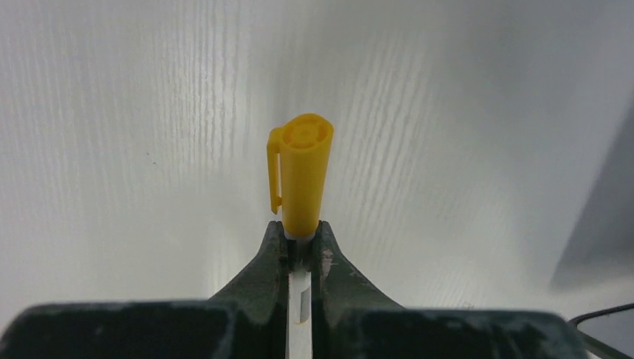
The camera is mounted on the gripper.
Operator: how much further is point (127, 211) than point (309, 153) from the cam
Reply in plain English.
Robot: The depth offset of point (127, 211) relative to point (309, 153) is 104 mm.
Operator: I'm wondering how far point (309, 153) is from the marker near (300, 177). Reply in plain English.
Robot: Point (309, 153) lies at a distance from the marker near (300, 177) of about 8 mm.
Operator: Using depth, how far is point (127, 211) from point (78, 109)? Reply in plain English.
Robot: Point (78, 109) lies at a distance from point (127, 211) of about 54 mm.
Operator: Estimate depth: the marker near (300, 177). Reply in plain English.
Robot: The distance between the camera and the marker near (300, 177) comes out to 90 mm.
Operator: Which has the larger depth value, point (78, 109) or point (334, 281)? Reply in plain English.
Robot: Between point (78, 109) and point (334, 281), the more distant from the lens is point (78, 109).
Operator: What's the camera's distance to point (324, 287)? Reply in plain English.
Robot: The z-distance from the camera to point (324, 287) is 84 mm.
